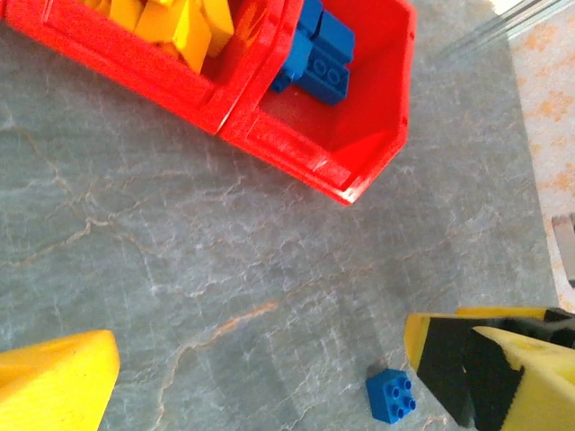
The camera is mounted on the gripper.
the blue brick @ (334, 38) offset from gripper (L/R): 4 cm right.
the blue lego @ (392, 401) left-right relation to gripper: Right.
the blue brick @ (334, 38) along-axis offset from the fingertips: 27 cm.
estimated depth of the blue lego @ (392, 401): 28 cm.
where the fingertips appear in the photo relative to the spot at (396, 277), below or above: Below.
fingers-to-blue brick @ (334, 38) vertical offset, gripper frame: 8 cm up.
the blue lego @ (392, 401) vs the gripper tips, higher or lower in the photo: Lower.
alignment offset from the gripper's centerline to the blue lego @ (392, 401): 9 cm right / 19 cm down.
